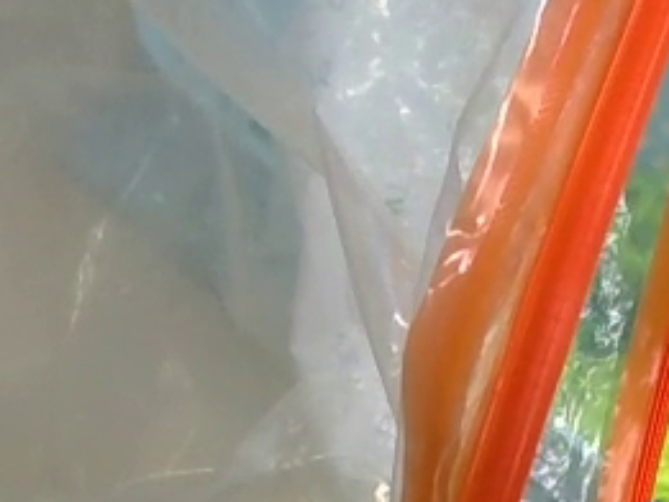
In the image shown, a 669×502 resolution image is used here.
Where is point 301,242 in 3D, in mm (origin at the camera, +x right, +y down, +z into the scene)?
(-10, -2, 362)

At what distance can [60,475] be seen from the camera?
303mm

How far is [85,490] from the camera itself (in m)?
0.30

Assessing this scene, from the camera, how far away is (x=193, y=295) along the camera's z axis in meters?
0.34

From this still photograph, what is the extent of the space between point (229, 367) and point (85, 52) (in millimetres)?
112

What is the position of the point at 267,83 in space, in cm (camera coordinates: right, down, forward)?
(-2.2, -5.8, 37.1)

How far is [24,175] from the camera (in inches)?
12.84

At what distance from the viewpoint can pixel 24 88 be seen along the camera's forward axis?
0.34 m

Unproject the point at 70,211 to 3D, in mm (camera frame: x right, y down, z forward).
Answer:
(-79, -11, 330)

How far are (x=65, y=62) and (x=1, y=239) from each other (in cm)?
6.5

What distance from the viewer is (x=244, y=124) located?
364 millimetres

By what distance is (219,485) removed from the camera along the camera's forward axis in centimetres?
32.5

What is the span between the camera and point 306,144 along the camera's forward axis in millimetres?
370

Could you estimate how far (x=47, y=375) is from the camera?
31.1 centimetres
